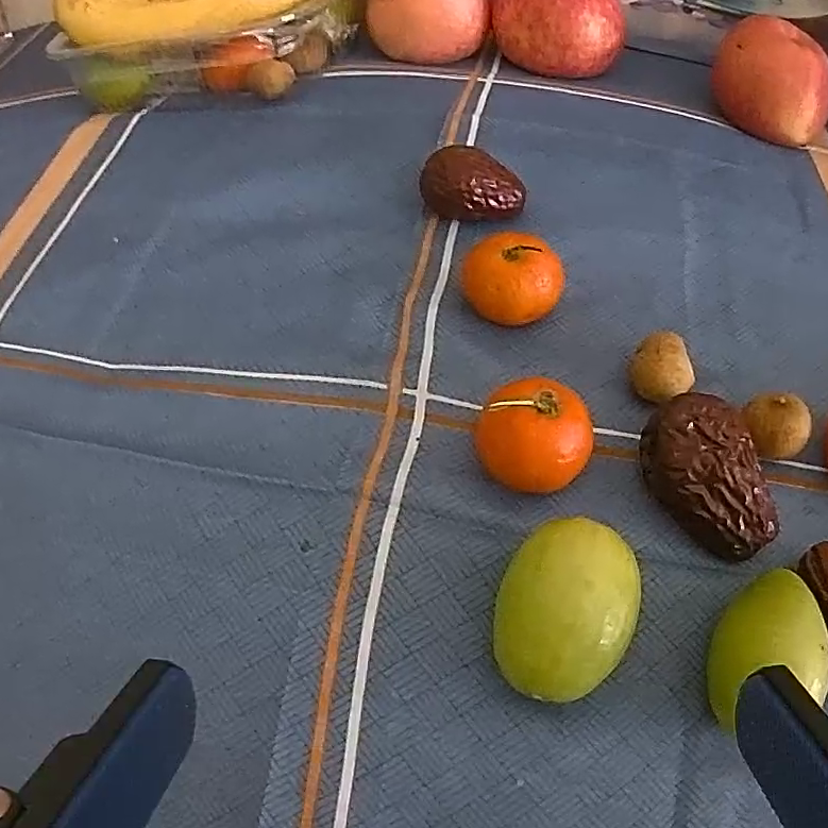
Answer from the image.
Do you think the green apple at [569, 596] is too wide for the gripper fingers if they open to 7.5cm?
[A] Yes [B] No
[B] No
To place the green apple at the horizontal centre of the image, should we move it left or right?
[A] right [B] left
[B] left
